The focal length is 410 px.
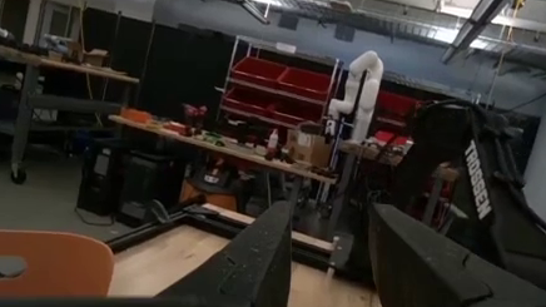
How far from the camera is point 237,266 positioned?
0.227 ft

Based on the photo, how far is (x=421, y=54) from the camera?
460.7 centimetres

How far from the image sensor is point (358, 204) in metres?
0.739

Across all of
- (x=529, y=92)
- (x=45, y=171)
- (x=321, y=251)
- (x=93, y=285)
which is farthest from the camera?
(x=529, y=92)

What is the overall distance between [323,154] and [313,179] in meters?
0.205

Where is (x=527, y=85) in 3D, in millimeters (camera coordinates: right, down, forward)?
(2863, -760, 4346)

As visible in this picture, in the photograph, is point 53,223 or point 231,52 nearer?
point 53,223

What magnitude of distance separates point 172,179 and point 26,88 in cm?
142.5

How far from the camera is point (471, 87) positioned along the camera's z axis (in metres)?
4.483

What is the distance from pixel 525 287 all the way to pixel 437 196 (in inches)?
110.26

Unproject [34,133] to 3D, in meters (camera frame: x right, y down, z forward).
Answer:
(-2.069, -0.174, 3.640)

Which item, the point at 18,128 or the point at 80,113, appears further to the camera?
the point at 80,113

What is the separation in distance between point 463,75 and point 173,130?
130.69 inches

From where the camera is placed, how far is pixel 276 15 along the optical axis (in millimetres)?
4913

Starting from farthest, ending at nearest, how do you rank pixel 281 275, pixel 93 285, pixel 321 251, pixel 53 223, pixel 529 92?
1. pixel 529 92
2. pixel 53 223
3. pixel 321 251
4. pixel 93 285
5. pixel 281 275

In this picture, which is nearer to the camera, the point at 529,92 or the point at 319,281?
the point at 319,281

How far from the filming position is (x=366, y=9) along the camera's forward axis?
4.375 meters

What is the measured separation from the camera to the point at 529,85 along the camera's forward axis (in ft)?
14.249

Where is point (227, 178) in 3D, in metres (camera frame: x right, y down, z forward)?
(-0.337, 0.187, 3.058)

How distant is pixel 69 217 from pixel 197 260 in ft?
8.143

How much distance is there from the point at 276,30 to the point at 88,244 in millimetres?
4796

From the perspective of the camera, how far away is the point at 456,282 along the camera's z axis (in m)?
0.061

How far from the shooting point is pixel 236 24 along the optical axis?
16.316 feet
